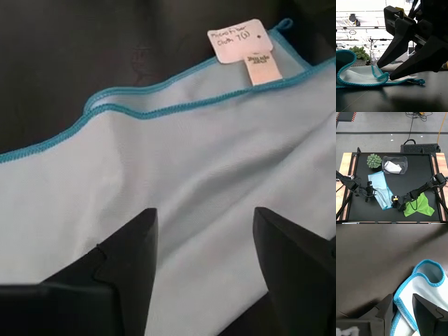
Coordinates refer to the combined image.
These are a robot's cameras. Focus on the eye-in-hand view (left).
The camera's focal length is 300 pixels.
The white tag seen at <237, 44>, length end to end (millimeters)? Answer in a sentence. -> I'd put the white tag seen at <237, 44> at 48 millimeters.
